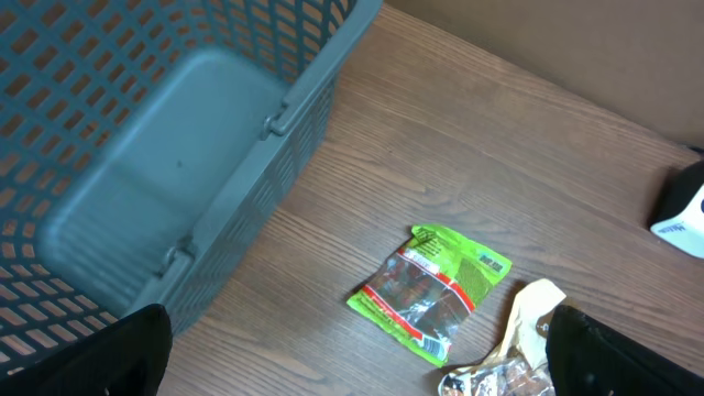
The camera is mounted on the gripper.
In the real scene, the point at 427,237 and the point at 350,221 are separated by 11cm, point to point.
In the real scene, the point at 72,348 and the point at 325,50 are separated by 21cm, point to point.
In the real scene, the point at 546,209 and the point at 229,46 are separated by 51cm, point to point.
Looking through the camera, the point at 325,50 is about 23cm away.
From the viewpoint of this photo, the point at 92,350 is 7cm away.
